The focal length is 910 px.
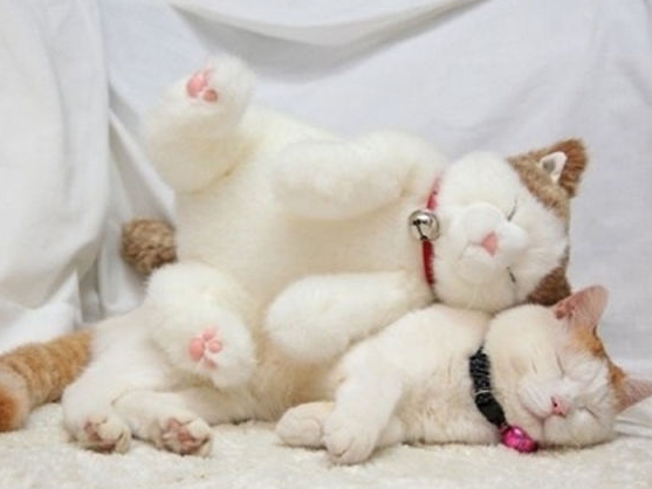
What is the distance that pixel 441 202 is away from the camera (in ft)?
3.29

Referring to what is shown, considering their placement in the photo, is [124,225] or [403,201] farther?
[124,225]

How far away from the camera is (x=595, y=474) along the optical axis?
0.93 metres

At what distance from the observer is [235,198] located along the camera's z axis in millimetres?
1055

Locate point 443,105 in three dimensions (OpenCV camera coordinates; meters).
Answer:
(0.18, -0.21, 1.41)

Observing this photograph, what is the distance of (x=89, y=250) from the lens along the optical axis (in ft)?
4.29

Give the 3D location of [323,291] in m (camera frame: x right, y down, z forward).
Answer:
(0.00, 0.05, 0.98)

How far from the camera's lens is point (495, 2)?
1.48 metres

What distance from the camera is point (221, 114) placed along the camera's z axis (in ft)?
3.28

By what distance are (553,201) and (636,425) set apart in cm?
32

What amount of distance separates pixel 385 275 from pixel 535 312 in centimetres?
17

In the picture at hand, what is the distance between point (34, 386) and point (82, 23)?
0.71 m

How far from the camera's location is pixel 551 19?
1.43 metres

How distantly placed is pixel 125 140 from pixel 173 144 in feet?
1.35

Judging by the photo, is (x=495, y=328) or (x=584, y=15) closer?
(x=495, y=328)

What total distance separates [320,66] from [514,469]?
0.82 meters

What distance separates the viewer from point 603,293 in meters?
1.01

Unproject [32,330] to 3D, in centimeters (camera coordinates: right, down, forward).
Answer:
(-38, 11, 118)

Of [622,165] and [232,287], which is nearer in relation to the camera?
[232,287]

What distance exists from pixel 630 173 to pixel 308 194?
0.59 meters

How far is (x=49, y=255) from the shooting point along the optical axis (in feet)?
4.03
